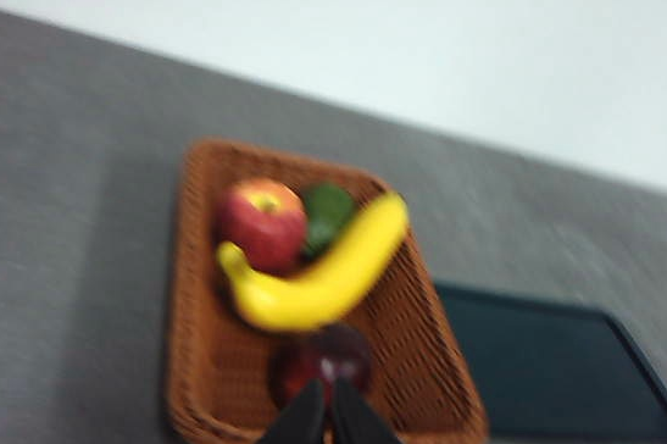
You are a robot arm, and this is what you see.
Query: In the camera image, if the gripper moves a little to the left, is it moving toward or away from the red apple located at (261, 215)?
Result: toward
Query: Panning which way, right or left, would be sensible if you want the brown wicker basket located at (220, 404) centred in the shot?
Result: left
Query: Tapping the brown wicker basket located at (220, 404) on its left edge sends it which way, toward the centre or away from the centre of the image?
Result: toward the centre
